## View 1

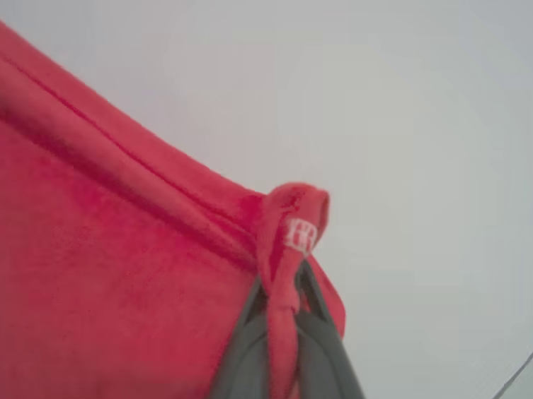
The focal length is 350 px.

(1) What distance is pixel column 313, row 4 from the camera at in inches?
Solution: Roughly 9.7 inches.
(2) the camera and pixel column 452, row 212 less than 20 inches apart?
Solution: Yes.
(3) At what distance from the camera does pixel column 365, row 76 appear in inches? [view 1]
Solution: I'd estimate 9.9 inches.
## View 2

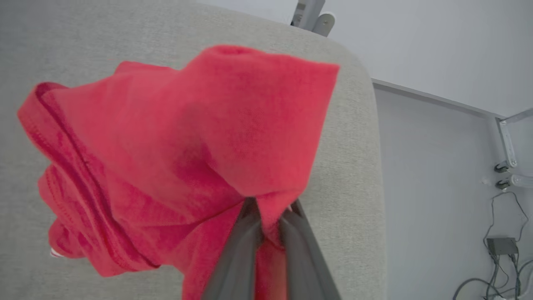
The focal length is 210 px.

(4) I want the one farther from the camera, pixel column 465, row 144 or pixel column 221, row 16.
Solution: Looks like pixel column 465, row 144.
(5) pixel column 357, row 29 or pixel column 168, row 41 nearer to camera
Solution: Pixel column 168, row 41 is nearer the lens.
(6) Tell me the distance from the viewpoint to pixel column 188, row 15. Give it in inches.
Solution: 11.5 inches.
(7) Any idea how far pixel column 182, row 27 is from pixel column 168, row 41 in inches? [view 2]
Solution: The distance is about 1.3 inches.
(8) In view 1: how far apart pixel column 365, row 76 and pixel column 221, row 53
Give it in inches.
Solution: About 4.1 inches.
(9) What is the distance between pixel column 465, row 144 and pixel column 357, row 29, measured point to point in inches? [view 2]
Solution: I'd say 27.1 inches.
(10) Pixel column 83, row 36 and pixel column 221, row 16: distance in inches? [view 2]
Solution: Straight line: 7.1 inches.
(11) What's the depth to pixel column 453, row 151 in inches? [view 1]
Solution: Pixel column 453, row 151 sits about 10.3 inches away.
